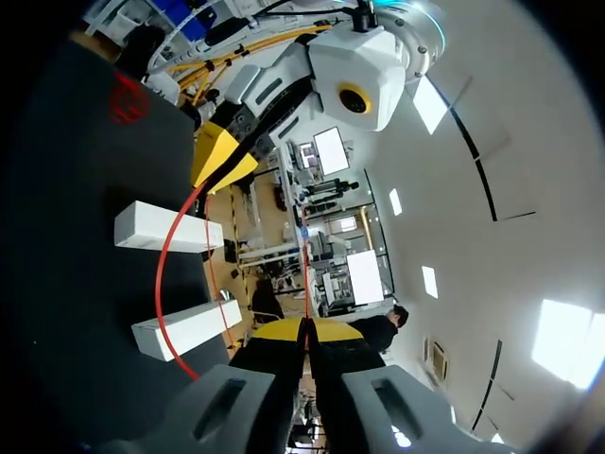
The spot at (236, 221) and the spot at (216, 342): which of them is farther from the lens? the spot at (236, 221)
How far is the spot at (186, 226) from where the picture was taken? 0.38 metres
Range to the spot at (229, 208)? 2.17 metres
